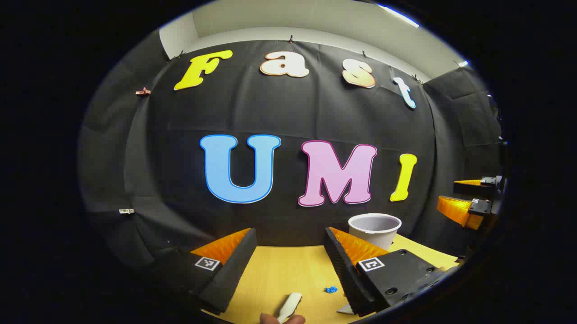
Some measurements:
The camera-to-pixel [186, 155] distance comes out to 47.7 centimetres.
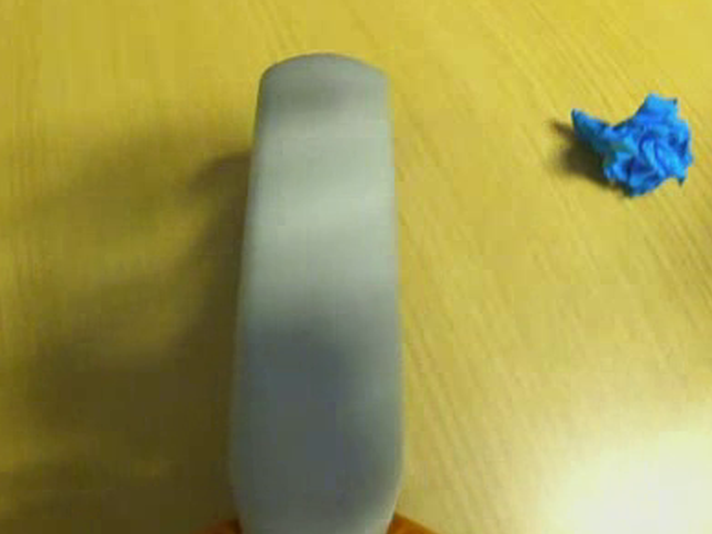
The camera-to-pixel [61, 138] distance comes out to 19.2 centimetres.
